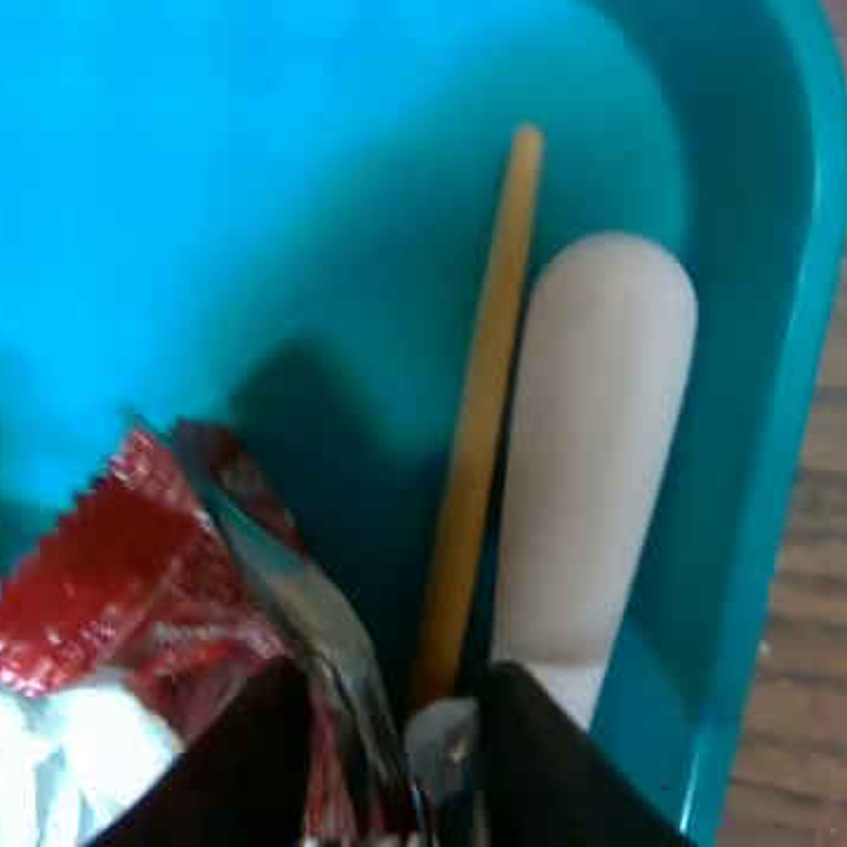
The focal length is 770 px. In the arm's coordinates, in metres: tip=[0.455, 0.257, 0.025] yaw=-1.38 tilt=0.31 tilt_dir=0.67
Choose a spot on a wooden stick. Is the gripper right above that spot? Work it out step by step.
Wooden stick: at (474, 455)
Where the gripper would land: (389, 700)
Gap right in the image ≈ 0.009 m
Gap up in the image ≈ 0.027 m
Image right, in the arm's axes = (cos(yaw), sin(yaw)) = (cos(-1.38), sin(-1.38)) = (0.190, -0.982)
Image up, in the arm's axes = (-sin(yaw), cos(yaw)) = (0.982, 0.190)
Move = gap right × image right + gap up × image up = 0.009 × (0.190, -0.982) + 0.027 × (0.982, 0.190) = (0.028, -0.004) m
New position = tip + move = (0.455, 0.257) + (0.028, -0.004) = (0.483, 0.253) m
Distance to move = √(0.028² + (-0.004)²) = 0.028 m
Lined up (within 0.02 m)? 0.028 ≥ 0.02, so no
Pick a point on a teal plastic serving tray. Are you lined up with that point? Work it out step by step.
Teal plastic serving tray: at (38, 215)
Where the gripper would land: (389, 700)
Gap right in the image ≈ -0.061 m
Gap up in the image ≈ 0.063 m
Image right, in the arm's axes = (cos(yaw), sin(yaw)) = (cos(-1.38), sin(-1.38)) = (0.190, -0.982)
Image up, in the arm's axes = (-sin(yaw), cos(yaw)) = (0.982, 0.190)
Move = gap right × image right + gap up × image up = -0.061 × (0.190, -0.982) + 0.063 × (0.982, 0.190) = (0.050, 0.072) m
New position = tip + move = (0.455, 0.257) + (0.050, 0.072) = (0.505, 0.329) m
Distance to move = √(0.050² + 0.072²) = 0.088 m
Lined up (within 0.02 m)? 0.088 ≥ 0.02, so no
